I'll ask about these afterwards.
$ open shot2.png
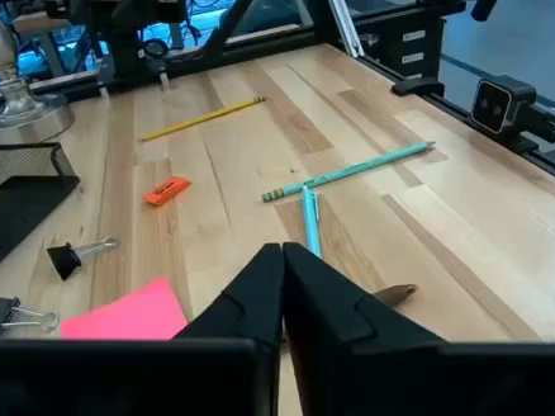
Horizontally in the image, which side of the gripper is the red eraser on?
left

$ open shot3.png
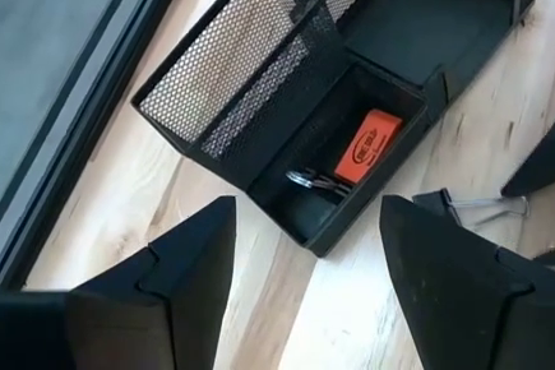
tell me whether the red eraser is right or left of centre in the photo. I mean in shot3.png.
right

